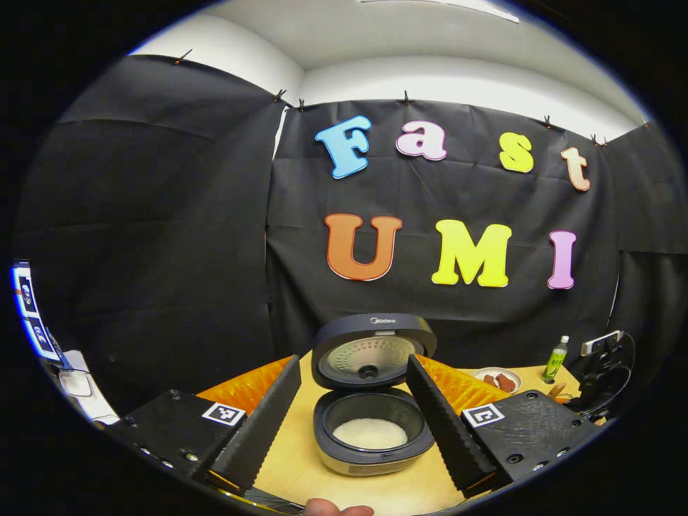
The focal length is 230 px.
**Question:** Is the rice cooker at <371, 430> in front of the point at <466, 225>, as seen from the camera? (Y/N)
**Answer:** Y.

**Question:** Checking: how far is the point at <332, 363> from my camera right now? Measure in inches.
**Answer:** 14.2 inches.

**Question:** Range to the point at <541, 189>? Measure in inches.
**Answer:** 26.9 inches.

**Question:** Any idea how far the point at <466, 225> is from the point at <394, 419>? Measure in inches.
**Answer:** 31.7 inches.

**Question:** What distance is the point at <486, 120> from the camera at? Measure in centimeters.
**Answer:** 72.1 centimeters.

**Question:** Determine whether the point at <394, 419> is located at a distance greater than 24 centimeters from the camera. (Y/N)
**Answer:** Y.

